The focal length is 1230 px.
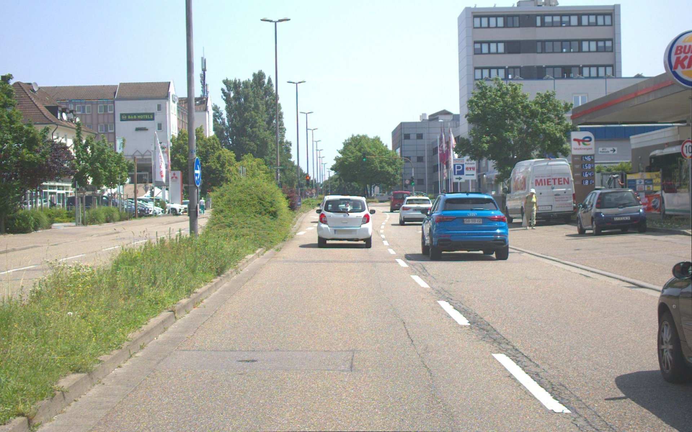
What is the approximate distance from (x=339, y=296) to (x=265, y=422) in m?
10.7

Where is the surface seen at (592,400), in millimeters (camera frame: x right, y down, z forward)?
(1927, 1450, 9557)

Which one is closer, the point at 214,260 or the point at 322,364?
the point at 322,364

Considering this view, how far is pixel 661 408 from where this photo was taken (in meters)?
9.12

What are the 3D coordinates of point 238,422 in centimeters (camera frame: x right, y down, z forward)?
(-72, 143, 844)

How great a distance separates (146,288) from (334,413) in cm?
637

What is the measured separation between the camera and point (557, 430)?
8.26 metres

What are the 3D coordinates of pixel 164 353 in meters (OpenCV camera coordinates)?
(-1.75, 1.38, 12.07)

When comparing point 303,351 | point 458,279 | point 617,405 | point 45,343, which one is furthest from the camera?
point 458,279

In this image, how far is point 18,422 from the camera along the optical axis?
7.60 m

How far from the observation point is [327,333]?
13865 mm

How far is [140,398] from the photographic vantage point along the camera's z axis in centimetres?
945

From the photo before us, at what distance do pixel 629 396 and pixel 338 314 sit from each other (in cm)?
695

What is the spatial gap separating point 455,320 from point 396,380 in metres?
5.13

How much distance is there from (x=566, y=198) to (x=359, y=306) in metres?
34.6

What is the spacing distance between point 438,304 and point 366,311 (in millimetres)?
1671

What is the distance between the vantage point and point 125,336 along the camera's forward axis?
11992 mm

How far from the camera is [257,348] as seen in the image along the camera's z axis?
12425 millimetres

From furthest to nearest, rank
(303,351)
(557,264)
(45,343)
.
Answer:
1. (557,264)
2. (303,351)
3. (45,343)

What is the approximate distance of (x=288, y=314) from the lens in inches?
637

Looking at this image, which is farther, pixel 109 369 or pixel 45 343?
pixel 45 343

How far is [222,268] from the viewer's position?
827 inches
